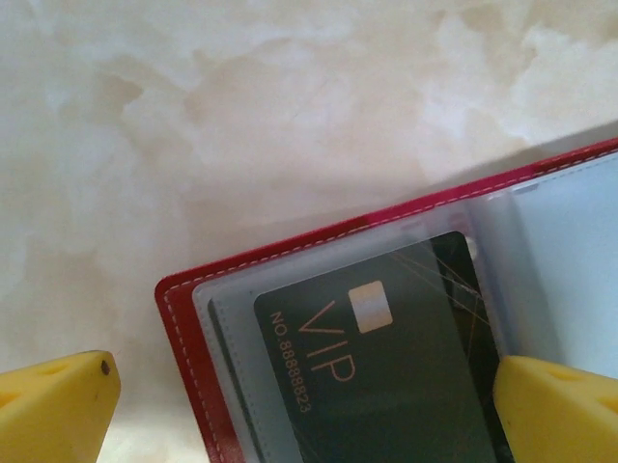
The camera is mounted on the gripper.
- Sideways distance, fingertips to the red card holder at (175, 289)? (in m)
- left by 0.034 m
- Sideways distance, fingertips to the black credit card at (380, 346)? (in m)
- right by 0.018 m
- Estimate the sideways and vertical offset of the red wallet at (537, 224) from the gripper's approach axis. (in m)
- right by 0.055 m, up by 0.035 m
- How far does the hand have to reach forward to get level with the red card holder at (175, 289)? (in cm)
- 1.2 cm
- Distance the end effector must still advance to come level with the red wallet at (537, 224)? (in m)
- 0.013 m
